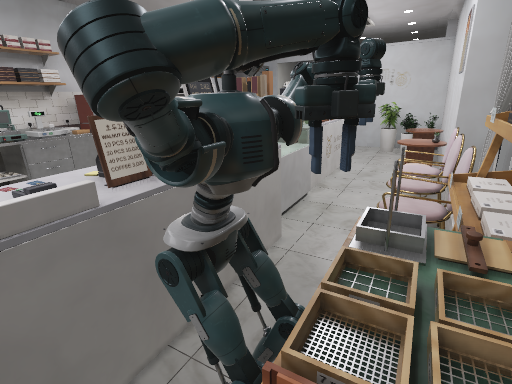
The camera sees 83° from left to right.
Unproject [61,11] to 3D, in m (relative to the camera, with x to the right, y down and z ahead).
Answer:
(-2.690, -2.497, 3.989)

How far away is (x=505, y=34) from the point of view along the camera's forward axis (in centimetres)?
269.6

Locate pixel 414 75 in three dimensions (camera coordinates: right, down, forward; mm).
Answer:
(3413, -2509, 6211)

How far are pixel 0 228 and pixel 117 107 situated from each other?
0.884 m

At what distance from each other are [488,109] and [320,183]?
2.053m

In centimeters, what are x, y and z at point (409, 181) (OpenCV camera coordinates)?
(136.4, -9.3, 256.3)

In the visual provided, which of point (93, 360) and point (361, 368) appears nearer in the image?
point (361, 368)

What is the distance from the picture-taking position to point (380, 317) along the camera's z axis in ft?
1.490

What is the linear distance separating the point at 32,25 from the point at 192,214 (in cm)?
452.4

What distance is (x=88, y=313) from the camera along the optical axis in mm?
1107

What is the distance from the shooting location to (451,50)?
5.785 m

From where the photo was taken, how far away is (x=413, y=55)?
6.120 m

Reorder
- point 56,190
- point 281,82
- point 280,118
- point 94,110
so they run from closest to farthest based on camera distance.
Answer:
1. point 94,110
2. point 280,118
3. point 56,190
4. point 281,82

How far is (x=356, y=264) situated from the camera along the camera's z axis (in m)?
0.630

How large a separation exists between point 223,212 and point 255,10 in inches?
25.24

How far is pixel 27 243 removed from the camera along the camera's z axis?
901 mm

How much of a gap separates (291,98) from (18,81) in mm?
4124

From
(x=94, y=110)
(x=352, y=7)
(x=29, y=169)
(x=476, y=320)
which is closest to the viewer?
(x=94, y=110)

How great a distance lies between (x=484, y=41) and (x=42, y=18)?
5.197 meters

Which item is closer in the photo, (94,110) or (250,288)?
(94,110)

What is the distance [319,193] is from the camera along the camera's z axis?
3804 mm

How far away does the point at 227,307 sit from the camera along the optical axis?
2.655 ft

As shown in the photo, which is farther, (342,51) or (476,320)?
(476,320)
